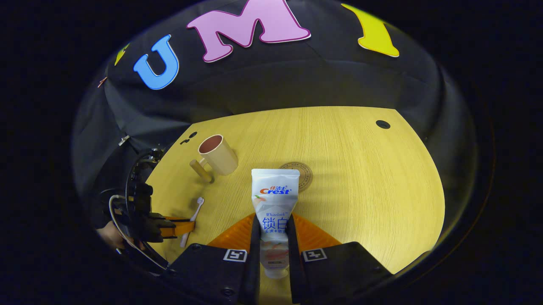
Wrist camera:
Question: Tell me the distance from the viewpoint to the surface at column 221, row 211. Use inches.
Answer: That's 11.8 in.

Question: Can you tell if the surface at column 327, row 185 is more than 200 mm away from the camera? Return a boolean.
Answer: True

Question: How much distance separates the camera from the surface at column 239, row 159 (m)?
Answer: Depth: 0.427 m.

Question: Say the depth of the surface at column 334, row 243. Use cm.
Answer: Approximately 7.4 cm.

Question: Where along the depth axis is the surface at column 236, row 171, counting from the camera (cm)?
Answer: 39.0 cm from the camera.

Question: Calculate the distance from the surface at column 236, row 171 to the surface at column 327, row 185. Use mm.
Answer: 257 mm

